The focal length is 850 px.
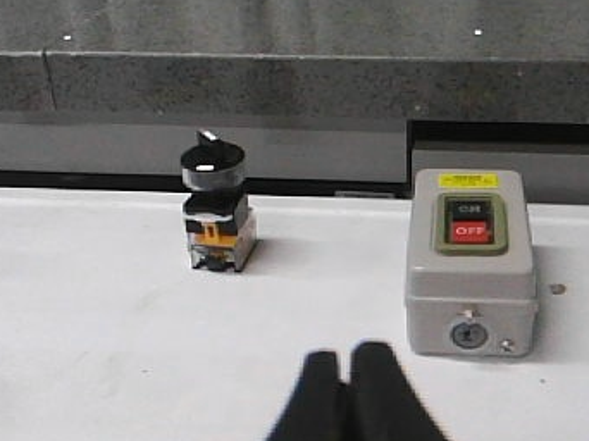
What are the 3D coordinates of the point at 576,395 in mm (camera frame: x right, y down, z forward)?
(123, 76, 371)

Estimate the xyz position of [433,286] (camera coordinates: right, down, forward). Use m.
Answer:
(0.062, 0.030, 0.378)

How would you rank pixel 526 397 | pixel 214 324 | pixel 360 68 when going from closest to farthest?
1. pixel 526 397
2. pixel 214 324
3. pixel 360 68

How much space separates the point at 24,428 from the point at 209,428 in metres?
0.08

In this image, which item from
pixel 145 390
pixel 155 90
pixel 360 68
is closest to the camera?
pixel 145 390

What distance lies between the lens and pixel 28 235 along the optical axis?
528mm

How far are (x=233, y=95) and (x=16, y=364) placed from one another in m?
0.20

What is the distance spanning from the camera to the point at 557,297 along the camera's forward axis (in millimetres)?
434

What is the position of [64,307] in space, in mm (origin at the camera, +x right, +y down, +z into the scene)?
(-121, 45, 458)

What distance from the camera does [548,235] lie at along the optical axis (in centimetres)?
48.6

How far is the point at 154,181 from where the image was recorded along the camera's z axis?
572mm

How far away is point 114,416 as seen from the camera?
1.259ft

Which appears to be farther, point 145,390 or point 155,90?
point 155,90

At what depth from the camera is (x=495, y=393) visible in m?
0.38

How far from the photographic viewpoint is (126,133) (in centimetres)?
55.3

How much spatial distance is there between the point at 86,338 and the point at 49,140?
18.4 cm

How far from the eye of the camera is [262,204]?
542mm

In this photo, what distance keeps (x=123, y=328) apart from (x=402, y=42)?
0.770ft

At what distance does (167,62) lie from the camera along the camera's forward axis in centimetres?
51.1

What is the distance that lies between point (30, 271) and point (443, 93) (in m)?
0.26

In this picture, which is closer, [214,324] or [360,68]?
[214,324]

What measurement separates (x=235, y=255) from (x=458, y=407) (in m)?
0.16

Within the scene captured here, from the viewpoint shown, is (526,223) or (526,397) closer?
(526,397)
